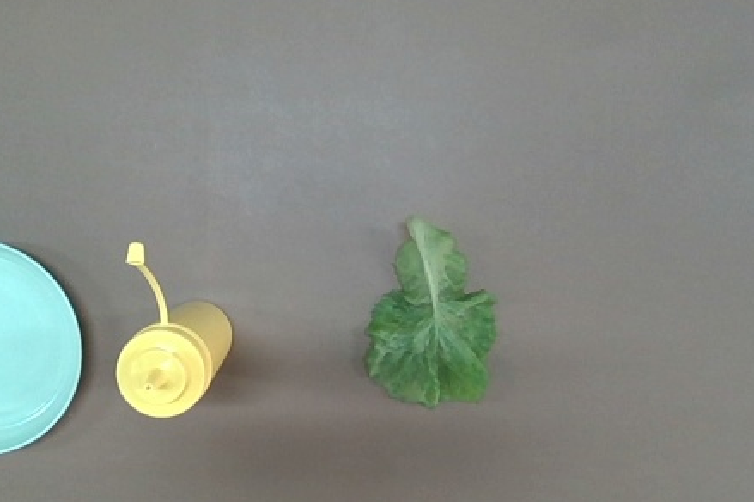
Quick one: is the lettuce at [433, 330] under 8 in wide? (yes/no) Yes.
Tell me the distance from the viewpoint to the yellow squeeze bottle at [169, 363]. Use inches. 17.2 in.
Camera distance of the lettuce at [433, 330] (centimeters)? 59.1 cm.
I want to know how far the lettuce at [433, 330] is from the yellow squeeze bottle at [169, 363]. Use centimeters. 25.7 cm.
